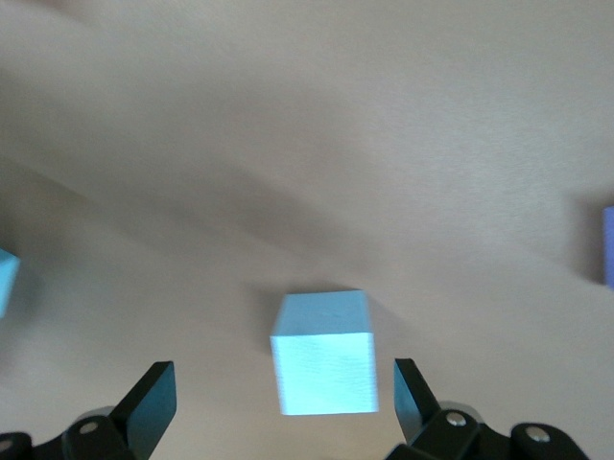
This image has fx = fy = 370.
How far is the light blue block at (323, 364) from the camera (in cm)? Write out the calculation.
Actual span ≈ 8.3 cm
Endpoints: (319, 293), (327, 414)
Span in pixels = √((327 − 319)² + (414 − 293)²) = 121 px
Distance = focal length × actual span ÷ span in pixels = 370 × 8.3 ÷ 121 = 25.4 cm
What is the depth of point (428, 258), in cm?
26.8
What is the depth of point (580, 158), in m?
0.24
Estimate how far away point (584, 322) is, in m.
0.27
